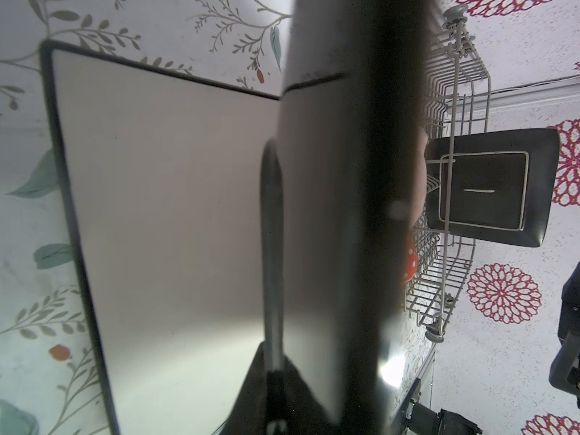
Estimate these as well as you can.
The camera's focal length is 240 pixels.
the spot at pixel (101, 414) z distance from camera (cm) = 15
the spot at pixel (457, 311) depth from viewpoint (cm) = 82
the spot at pixel (46, 23) distance from viewpoint (cm) = 11
farther from camera (the spot at pixel (483, 290) vs the spot at pixel (98, 201)) = spot at pixel (483, 290)
the spot at pixel (170, 195) camera distance (cm) = 16
